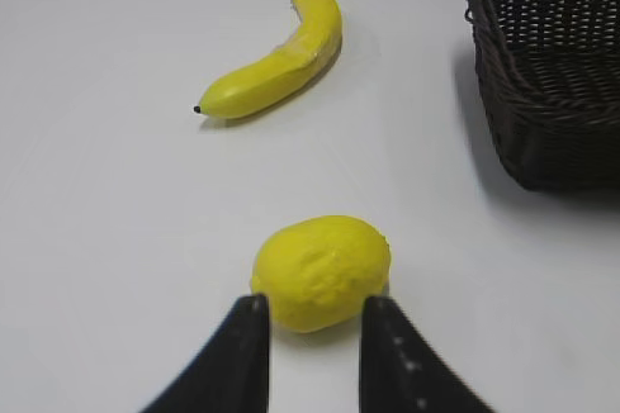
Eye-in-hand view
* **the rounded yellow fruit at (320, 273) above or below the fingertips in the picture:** above
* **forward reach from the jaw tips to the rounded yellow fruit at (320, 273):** 20.1 cm
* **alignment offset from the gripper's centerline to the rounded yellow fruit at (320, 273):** right 0.5 cm, down 9.7 cm
